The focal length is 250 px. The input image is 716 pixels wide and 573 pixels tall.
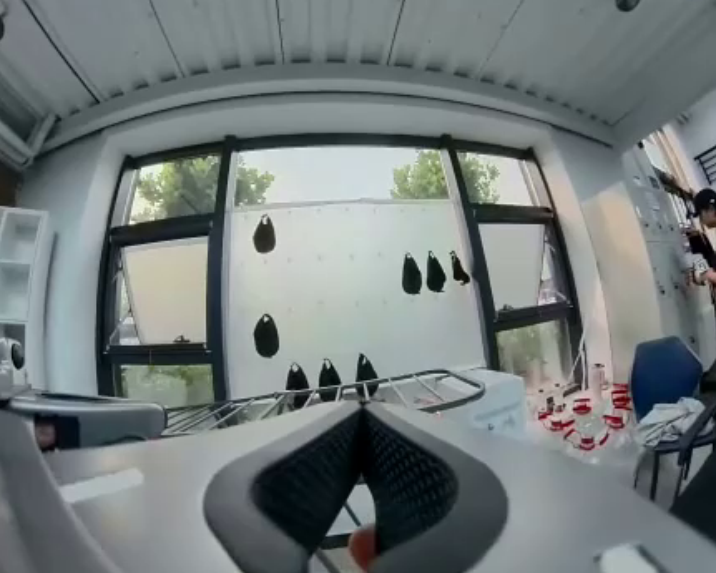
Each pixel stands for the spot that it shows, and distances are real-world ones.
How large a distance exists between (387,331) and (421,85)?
5.540ft

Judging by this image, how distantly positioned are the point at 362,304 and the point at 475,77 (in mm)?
1957

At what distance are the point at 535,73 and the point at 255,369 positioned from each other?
3.000 m

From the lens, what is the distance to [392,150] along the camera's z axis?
5.947 feet

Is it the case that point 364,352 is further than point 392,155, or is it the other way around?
point 392,155

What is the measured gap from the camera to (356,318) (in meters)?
1.552

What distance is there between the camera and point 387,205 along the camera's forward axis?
1713mm

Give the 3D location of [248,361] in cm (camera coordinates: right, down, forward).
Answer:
(-66.7, 45.6, 144.0)

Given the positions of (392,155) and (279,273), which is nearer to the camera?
(279,273)

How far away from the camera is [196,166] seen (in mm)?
1635

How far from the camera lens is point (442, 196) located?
70.11 inches

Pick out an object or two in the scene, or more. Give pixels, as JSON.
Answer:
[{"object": "rack", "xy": [392, 392]}]

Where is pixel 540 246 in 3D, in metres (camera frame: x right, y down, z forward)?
(1.553, -0.333, 1.833)

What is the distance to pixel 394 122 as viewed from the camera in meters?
1.648

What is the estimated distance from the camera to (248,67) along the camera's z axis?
4.267 feet

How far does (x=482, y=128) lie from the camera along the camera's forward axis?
5.562ft

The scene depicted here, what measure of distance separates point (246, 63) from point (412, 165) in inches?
55.86

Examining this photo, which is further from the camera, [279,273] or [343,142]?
[343,142]
